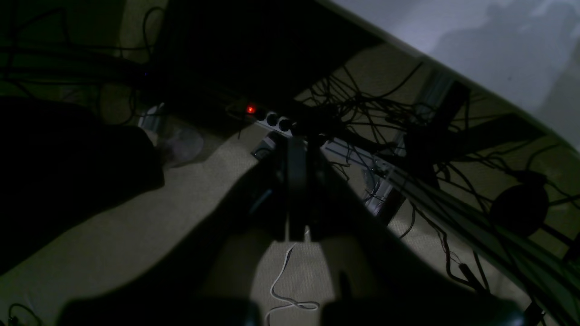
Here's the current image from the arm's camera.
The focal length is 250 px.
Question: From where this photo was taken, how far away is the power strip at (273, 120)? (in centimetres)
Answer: Approximately 80.7 centimetres

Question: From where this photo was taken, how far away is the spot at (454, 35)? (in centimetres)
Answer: Approximately 12.1 centimetres

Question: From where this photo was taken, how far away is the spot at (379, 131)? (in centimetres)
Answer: Approximately 82.2 centimetres

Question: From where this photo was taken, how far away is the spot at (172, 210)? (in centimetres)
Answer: Approximately 94.7 centimetres

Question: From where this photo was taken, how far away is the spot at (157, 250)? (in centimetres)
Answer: Approximately 98.6 centimetres

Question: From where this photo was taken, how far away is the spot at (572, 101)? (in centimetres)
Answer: Approximately 12.7 centimetres

